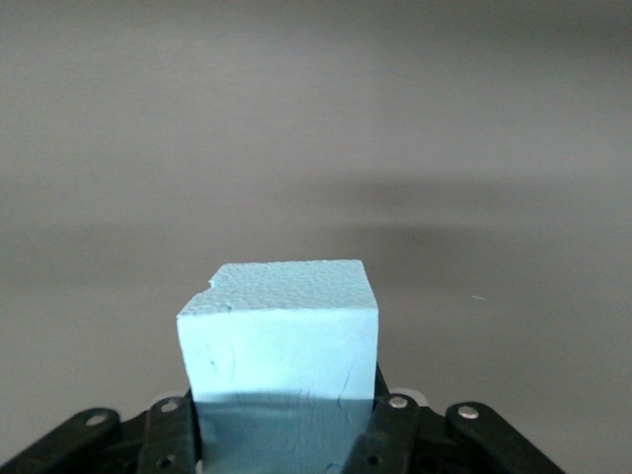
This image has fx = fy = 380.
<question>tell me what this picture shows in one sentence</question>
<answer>a black gripper has a light blue, foam-like block between its fingers, in front of a plain grey surface.</answer>
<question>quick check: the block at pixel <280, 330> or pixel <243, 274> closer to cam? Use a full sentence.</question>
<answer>Measured from the camera, the closer of the block at pixel <280, 330> and pixel <243, 274> is the block at pixel <280, 330>.</answer>
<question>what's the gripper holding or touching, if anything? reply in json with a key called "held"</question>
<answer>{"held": "light blue foam-like block"}</answer>
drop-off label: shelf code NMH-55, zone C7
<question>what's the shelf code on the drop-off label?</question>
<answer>the shelf code is NMH-55.</answer>
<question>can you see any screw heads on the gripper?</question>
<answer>yes, there are some shiny screw heads on it.</answer>
